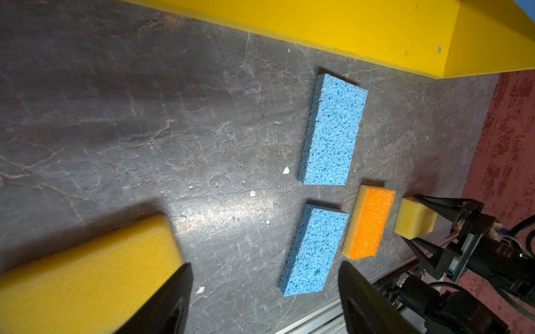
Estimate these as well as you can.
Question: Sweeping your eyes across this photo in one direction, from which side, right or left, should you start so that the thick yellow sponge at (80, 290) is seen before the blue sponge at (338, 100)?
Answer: left

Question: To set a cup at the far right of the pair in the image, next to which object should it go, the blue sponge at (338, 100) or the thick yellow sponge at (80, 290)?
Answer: the blue sponge

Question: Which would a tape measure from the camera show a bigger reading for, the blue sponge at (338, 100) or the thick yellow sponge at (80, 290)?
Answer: the blue sponge

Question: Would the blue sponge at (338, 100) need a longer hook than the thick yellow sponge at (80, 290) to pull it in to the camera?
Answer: yes

